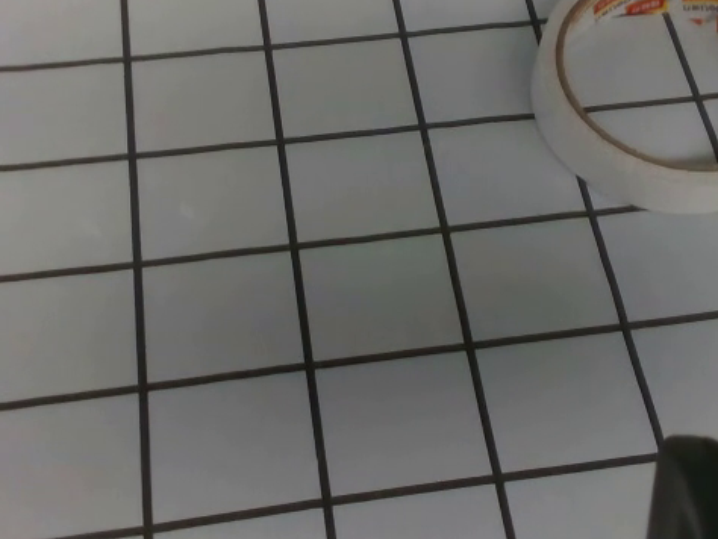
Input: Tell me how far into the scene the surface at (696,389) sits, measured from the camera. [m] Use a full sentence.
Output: In camera coordinates, the surface at (696,389) has a depth of 0.290 metres.
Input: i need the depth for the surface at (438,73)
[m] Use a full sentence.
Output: From where the picture was taken, the surface at (438,73) is about 0.349 metres away.
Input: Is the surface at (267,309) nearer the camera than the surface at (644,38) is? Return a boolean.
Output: True
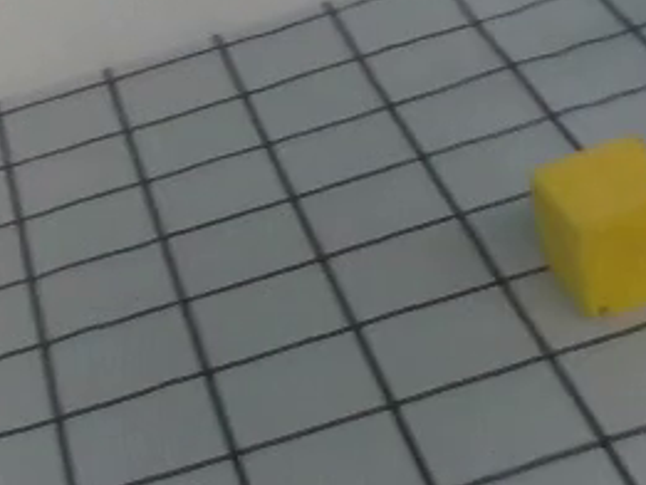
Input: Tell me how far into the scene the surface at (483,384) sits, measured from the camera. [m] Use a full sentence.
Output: In camera coordinates, the surface at (483,384) has a depth of 0.473 metres.
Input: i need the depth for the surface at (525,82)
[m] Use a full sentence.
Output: From where the picture was taken, the surface at (525,82) is about 0.627 metres away.
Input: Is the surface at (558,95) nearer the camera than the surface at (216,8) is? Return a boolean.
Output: True
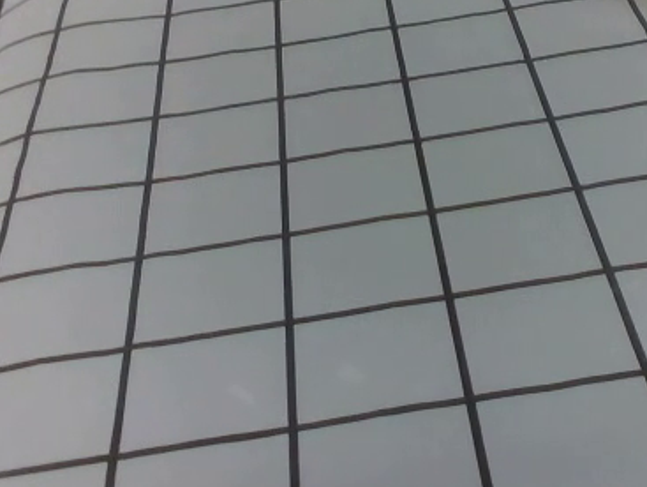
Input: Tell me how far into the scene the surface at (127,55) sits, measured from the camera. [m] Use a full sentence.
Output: In camera coordinates, the surface at (127,55) has a depth of 0.498 metres.
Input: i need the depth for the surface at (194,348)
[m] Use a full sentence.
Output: From where the picture was taken, the surface at (194,348) is about 0.343 metres away.
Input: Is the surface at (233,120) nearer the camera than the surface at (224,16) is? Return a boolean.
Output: True
